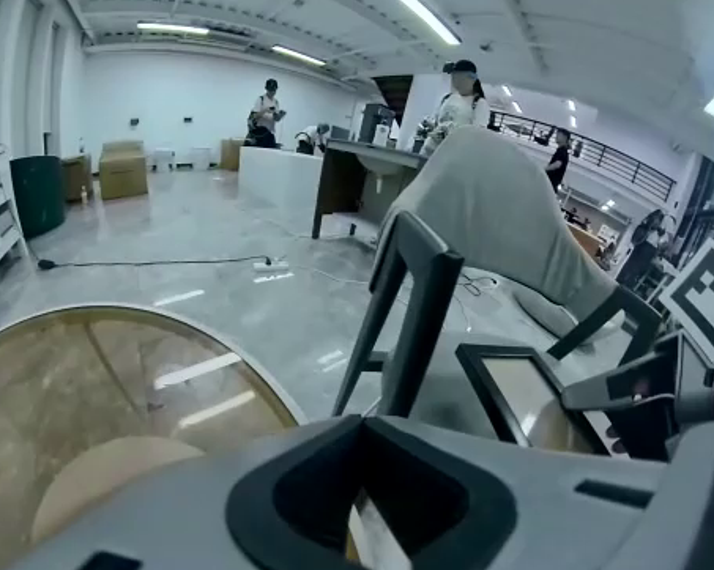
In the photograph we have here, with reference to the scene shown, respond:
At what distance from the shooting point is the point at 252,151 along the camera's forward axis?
2.729 m

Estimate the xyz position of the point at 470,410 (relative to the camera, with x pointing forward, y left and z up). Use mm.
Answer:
(240, -132, -145)

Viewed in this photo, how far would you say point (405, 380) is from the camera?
6.37 inches

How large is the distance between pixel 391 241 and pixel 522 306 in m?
1.839

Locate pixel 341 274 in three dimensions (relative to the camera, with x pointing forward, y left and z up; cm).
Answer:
(144.0, 9.6, 6.3)

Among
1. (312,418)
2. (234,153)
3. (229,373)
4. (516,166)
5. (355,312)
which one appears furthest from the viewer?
(234,153)

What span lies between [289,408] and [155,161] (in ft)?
19.460

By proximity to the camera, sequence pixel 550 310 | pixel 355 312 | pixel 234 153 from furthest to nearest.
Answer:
pixel 234 153 → pixel 550 310 → pixel 355 312

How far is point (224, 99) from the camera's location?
408.3cm

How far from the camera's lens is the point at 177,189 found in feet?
8.588

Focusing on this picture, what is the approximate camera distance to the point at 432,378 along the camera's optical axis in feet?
0.925

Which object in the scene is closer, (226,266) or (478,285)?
(226,266)

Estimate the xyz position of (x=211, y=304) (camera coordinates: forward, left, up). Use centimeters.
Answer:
(96.2, 64.0, -8.1)

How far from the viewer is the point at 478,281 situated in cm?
186.6

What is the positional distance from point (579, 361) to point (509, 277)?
1358mm

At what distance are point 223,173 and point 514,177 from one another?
4.991 m

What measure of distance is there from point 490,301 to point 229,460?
6.003ft

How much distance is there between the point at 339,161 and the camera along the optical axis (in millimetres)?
1633

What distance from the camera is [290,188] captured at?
243.7 cm

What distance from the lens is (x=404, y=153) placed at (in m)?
1.131

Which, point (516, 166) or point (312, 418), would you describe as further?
point (312, 418)

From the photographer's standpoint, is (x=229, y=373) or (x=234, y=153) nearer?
(x=229, y=373)

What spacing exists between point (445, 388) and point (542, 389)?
0.114m
